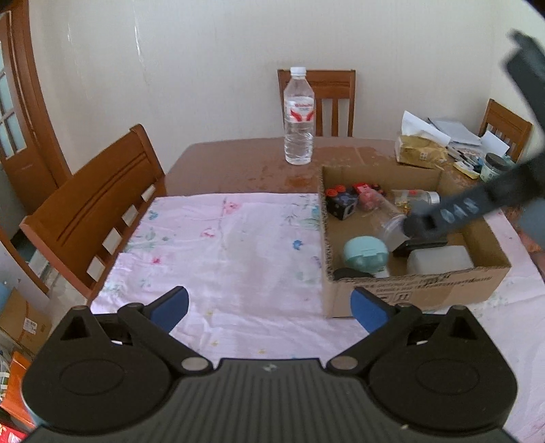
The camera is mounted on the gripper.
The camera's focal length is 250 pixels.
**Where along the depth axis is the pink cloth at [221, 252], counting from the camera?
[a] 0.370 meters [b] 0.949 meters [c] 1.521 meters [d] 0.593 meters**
a

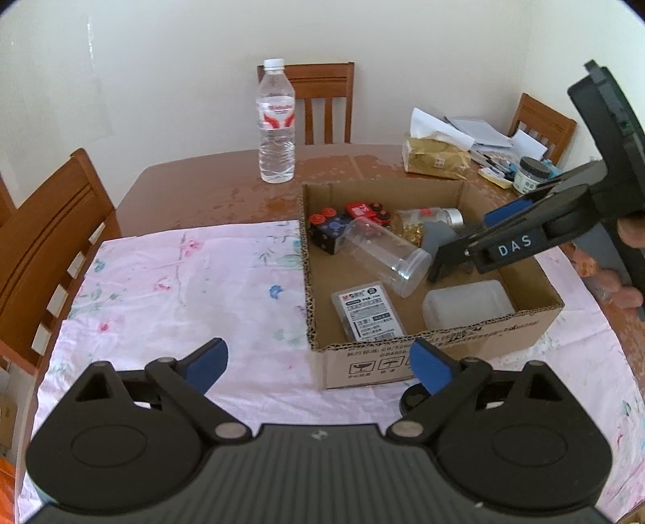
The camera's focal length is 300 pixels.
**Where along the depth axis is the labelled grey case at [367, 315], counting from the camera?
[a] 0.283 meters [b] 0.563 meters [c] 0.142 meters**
a

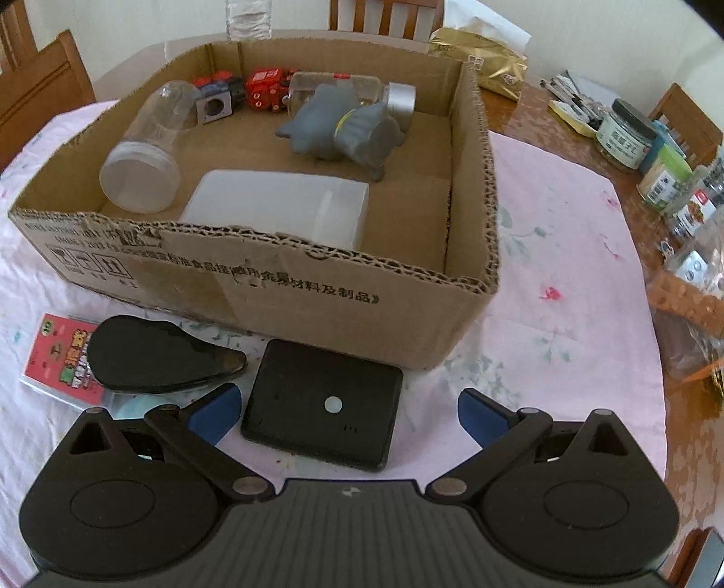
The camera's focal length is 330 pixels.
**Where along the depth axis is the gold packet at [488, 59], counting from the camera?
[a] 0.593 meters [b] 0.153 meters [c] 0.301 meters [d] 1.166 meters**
c

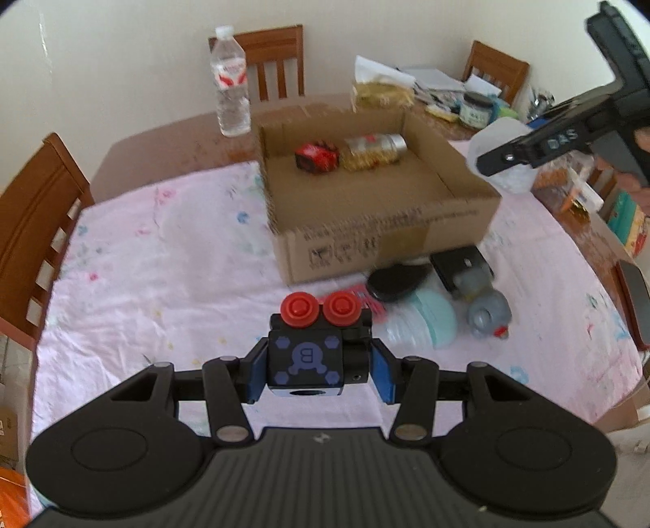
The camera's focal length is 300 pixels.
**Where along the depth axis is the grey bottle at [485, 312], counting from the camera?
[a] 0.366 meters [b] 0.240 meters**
b

